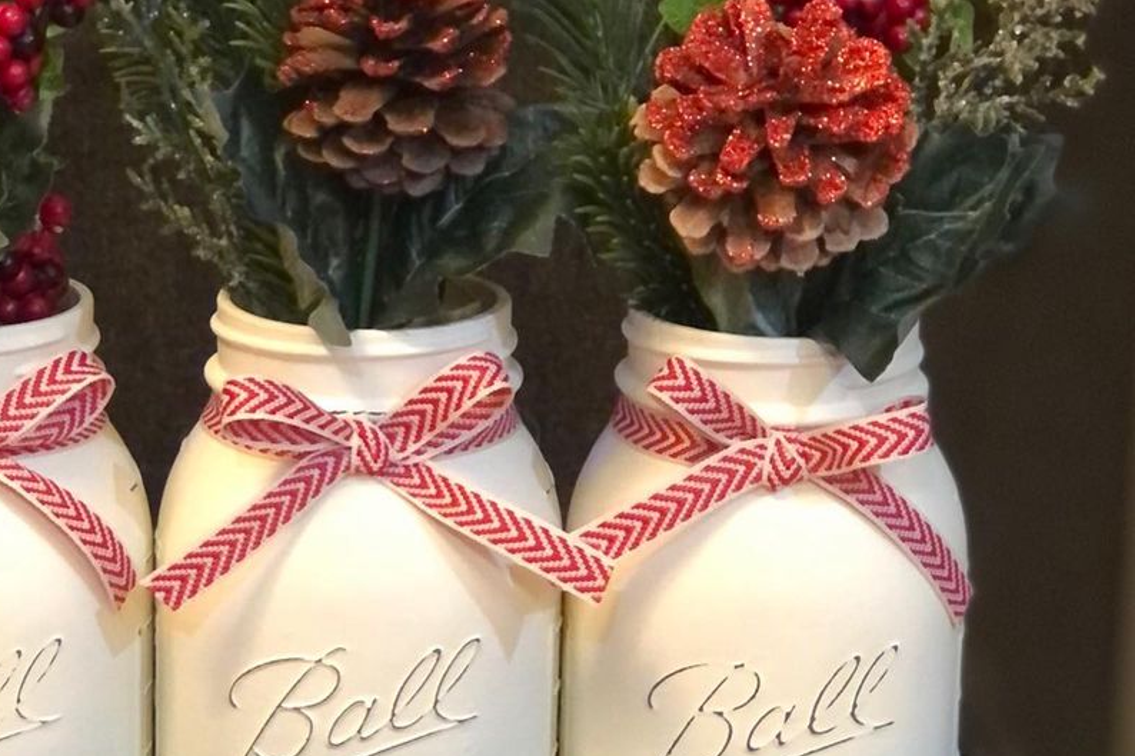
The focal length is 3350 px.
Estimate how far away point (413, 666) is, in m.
0.770
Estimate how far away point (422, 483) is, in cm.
76.2
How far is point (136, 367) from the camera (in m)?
0.992
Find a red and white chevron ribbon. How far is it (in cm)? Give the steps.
Location: (382, 459)
Edge pixels: (209, 432), (608, 565)
Apparent span = √((608 − 209)² + (565 − 432)²) = 421 px
Actual span ≈ 9.6 cm
Distance = focal length × actual span ÷ apparent span = 3350 × 9.6 ÷ 421 = 76.4 cm
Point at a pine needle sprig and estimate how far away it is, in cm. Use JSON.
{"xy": [169, 46], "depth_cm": 82.4}
